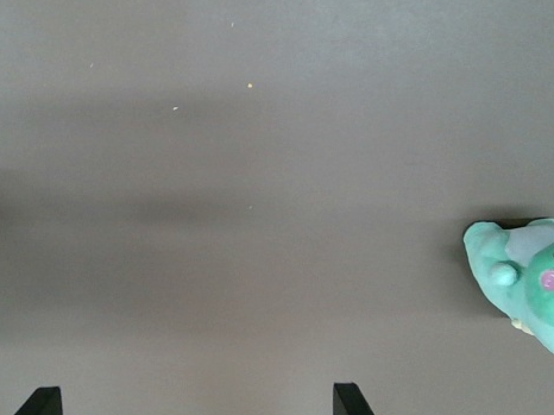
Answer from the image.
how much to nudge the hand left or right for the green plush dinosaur Right by 278 mm
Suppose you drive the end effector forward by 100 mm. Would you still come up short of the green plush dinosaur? Yep
